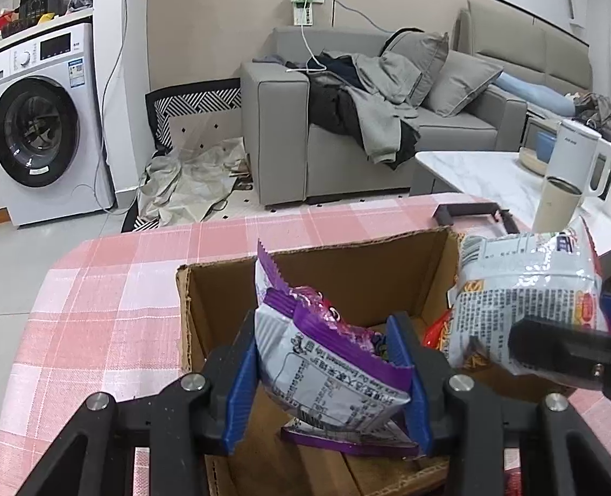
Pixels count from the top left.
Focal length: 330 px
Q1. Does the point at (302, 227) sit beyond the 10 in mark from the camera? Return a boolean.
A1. true

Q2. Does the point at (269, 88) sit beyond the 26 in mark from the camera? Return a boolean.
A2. true

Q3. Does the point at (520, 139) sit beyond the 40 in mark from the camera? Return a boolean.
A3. true

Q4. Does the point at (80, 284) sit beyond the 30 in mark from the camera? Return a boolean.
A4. false

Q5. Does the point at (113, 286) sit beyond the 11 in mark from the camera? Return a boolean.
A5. true

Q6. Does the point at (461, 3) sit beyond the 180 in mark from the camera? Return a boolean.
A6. false

